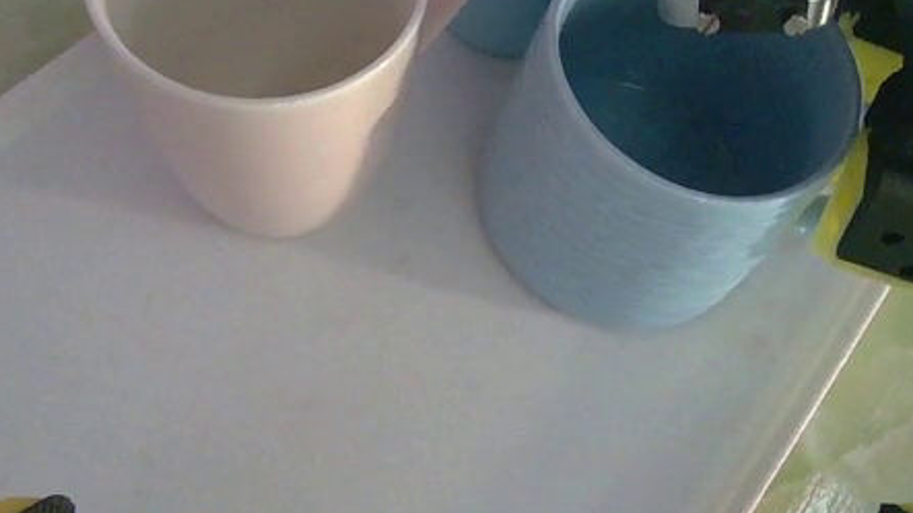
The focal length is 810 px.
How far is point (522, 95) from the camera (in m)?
0.241
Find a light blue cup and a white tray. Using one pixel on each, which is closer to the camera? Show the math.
Light blue cup: pixel (745, 120), depth ≈ 28.0 cm
White tray: pixel (388, 497), depth ≈ 24.4 cm
Compare the depths: 24.4 < 28.0
Answer: white tray
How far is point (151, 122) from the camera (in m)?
0.202
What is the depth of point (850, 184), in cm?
20.6
